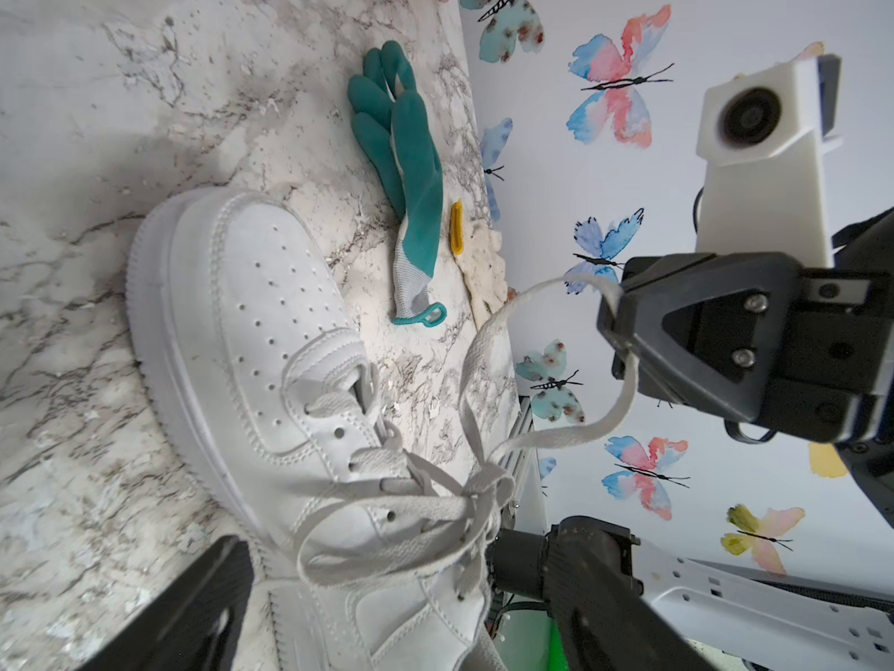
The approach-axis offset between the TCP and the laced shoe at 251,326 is 6 cm.
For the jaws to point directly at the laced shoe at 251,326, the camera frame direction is up.
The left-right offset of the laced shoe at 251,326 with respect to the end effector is 5 cm left.
